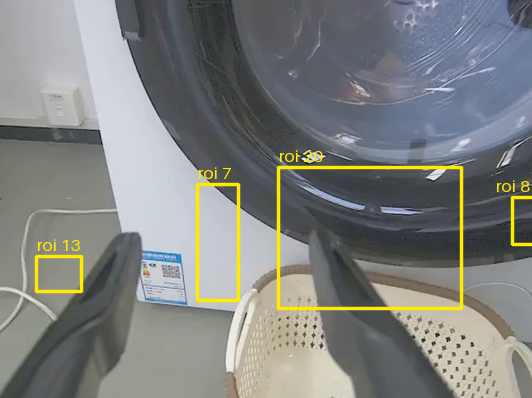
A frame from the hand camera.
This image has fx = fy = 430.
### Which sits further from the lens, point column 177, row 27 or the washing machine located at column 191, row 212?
washing machine located at column 191, row 212

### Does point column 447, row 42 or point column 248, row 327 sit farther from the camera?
point column 248, row 327

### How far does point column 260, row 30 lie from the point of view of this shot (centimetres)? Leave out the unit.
43

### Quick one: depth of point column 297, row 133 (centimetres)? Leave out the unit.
46

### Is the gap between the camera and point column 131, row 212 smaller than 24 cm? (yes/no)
No

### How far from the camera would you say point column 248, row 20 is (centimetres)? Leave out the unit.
42

